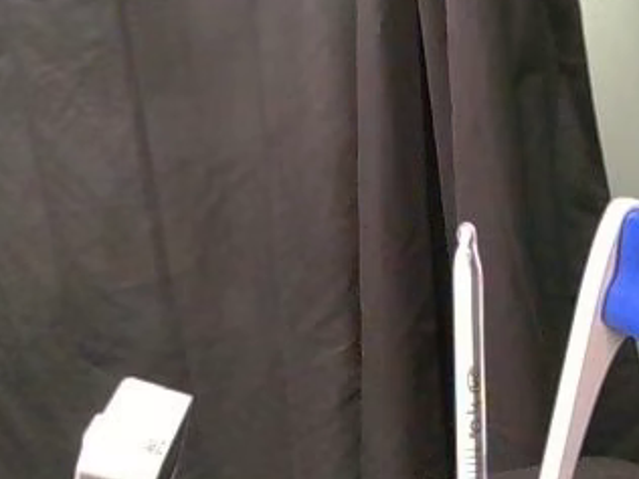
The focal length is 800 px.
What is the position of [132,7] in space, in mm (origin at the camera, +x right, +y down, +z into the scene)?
(-270, -340, 1204)

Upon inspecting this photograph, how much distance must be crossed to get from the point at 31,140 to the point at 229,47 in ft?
1.146

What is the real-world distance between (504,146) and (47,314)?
0.805 meters

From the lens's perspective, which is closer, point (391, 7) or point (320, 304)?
point (391, 7)

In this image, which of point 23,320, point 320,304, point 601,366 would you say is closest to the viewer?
point 601,366

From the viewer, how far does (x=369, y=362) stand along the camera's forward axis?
41.17 inches

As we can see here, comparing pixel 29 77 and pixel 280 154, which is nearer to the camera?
pixel 280 154

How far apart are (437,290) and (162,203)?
1.498 feet

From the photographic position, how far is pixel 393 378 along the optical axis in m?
1.026

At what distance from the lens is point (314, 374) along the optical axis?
3.726ft

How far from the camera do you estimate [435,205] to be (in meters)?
1.011

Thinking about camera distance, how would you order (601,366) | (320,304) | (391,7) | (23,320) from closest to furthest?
(601,366), (391,7), (320,304), (23,320)

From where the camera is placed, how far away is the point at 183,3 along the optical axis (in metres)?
1.183

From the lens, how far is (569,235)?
963 mm

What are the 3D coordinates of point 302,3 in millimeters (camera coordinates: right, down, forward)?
(-22, -329, 1117)

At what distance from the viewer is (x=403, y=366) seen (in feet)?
3.358

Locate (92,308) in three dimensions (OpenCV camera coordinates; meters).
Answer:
(-0.350, 0.107, 1.293)

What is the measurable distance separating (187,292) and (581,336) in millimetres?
855

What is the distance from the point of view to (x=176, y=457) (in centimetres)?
27.5

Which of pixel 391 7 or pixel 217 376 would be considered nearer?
pixel 391 7

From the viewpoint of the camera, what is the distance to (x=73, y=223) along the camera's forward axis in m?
1.281

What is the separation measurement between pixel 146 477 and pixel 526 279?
27.41 inches

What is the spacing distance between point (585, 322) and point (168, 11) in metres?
0.901
